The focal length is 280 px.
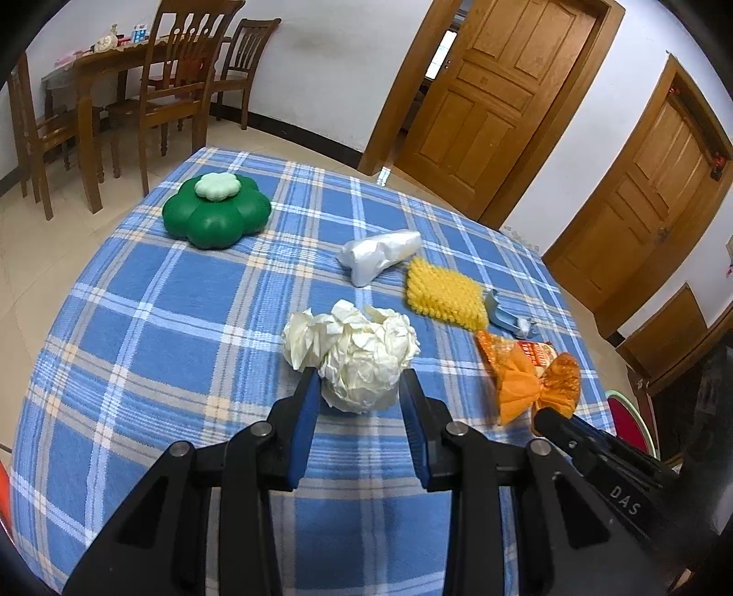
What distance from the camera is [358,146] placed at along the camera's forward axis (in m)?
1.63

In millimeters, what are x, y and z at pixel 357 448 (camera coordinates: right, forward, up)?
(-3, 143, -80)

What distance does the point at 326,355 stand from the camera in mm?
118

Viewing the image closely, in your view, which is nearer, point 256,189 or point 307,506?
point 307,506

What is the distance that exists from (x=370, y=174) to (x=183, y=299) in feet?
5.87

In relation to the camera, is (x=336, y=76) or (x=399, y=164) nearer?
(x=336, y=76)

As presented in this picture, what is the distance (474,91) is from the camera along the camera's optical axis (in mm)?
1356

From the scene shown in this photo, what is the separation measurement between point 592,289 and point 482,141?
143.1cm

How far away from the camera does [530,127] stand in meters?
1.25

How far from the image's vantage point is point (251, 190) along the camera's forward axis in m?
0.22

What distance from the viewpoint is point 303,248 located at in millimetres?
230

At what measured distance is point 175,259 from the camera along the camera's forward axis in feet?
0.58

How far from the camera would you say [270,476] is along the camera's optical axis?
6.2 centimetres

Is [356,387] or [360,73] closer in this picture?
[356,387]

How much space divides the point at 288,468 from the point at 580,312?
2344 mm

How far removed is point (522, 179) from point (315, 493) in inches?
68.95

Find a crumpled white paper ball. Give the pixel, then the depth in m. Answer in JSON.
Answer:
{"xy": [355, 353], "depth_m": 0.115}

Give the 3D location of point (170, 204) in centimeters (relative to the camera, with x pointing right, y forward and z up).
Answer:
(-15.5, 17.7, 8.0)

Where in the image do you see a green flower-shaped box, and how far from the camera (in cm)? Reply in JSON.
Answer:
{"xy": [216, 213], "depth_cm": 18.4}
